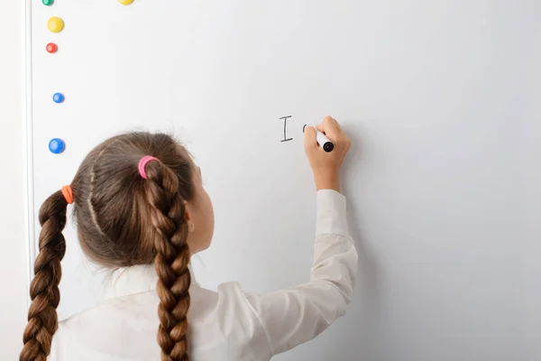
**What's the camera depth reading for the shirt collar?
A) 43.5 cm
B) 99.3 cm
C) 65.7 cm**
B)

